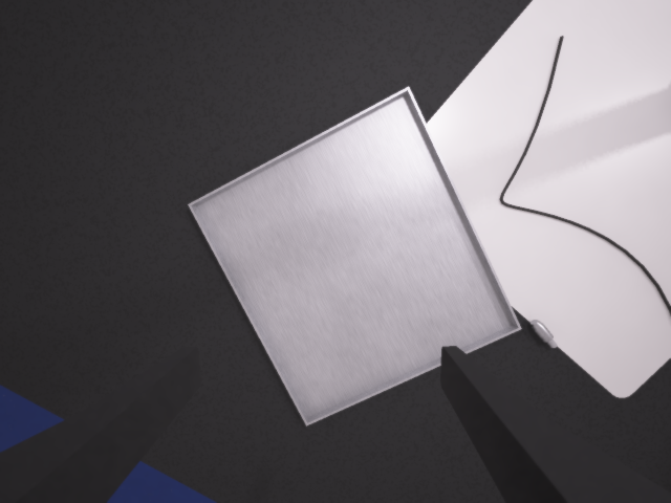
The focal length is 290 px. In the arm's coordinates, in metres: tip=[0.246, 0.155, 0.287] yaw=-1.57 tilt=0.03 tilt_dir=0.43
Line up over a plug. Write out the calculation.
Plug: pixel (543, 332)
Going straight down, the gripper lands at: (338, 268)
Error right in the image ≈ 0.249 m
Error up in the image ≈ -0.079 m
Image right, in the arm's axes = (cos(yaw), sin(yaw)) = (cos(-1.57), sin(-1.57)) = (0.001, -1.000)
Image up, in the arm's axes = (-sin(yaw), cos(yaw)) = (1.000, 0.001)
Move = error right * image right + error up * image up = 0.249 * (0.001, -1.000) + (-0.079) * (1.000, 0.001) = (-0.079, -0.249) m
Goal = tip + move = (0.246, 0.155) + (-0.079, -0.249) = (0.167, -0.094) m
Length of the move = sqrt((-0.079)^2 + (-0.249)^2) = 0.261 m
Lined up before moving (within 0.02 m)? 0.261 >= 0.02, so no
